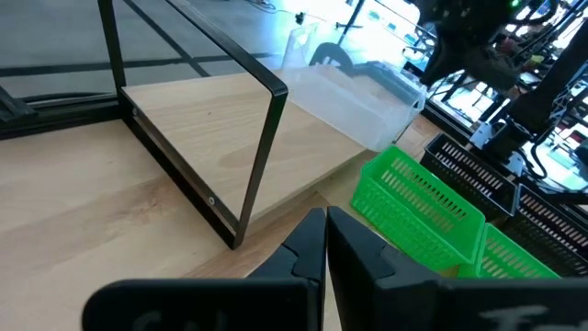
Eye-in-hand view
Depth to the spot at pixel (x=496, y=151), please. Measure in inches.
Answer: Around 25.9 inches
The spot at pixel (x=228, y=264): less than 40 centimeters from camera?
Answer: Yes
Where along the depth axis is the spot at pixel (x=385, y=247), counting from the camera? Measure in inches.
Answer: Around 2.8 inches
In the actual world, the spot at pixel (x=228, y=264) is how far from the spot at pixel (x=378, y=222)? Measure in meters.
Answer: Around 0.190 meters
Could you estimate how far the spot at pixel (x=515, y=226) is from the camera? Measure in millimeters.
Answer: Around 455 millimeters
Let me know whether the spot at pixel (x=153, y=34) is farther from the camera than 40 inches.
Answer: Yes
